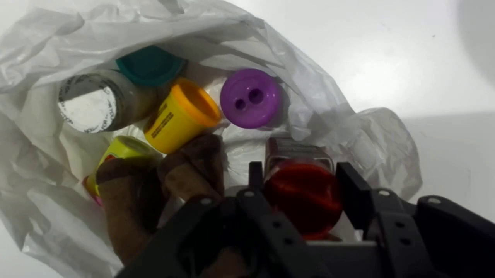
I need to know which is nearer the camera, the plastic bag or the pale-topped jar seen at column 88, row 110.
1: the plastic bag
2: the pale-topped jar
1
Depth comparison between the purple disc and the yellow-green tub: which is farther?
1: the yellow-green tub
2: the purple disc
1
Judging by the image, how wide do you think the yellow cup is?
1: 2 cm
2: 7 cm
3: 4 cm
3
